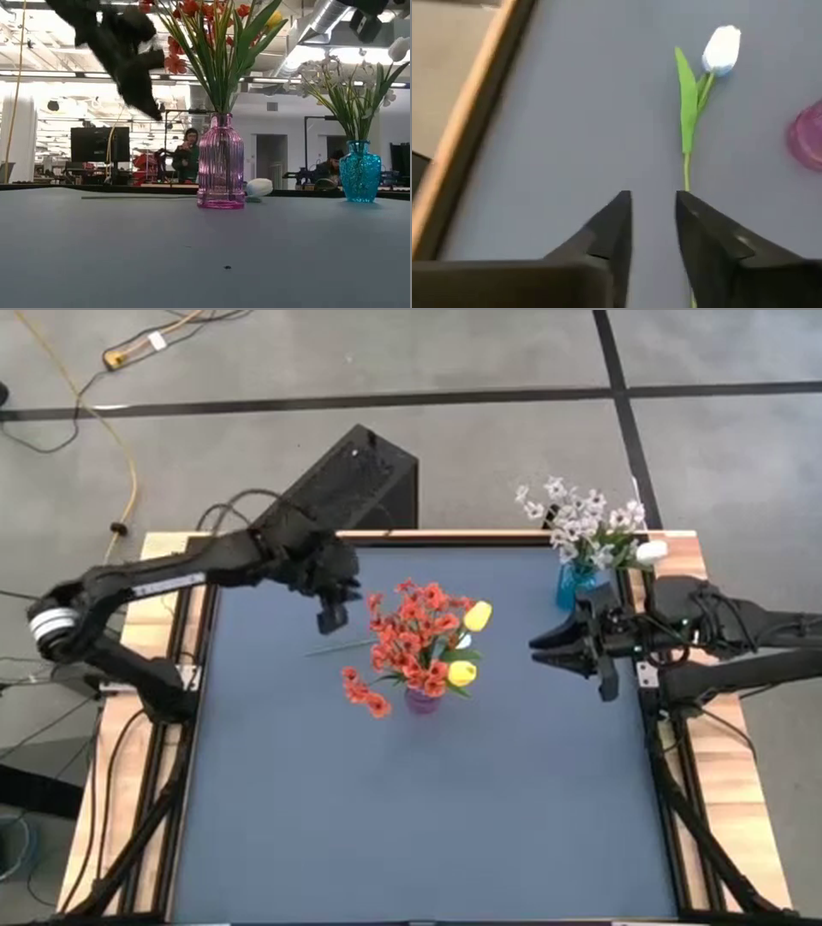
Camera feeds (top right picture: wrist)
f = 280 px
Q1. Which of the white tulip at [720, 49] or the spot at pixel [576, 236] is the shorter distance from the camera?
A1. That would be the spot at pixel [576, 236].

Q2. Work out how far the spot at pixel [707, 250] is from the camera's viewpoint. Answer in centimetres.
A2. The depth is 7.2 centimetres.

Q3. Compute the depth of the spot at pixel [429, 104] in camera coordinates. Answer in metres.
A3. Roughly 1.339 metres.

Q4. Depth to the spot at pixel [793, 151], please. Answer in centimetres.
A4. Roughly 27.2 centimetres from the viewpoint.

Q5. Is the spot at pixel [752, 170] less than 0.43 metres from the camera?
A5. Yep

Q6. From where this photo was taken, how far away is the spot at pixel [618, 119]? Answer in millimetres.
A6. The depth is 306 millimetres.

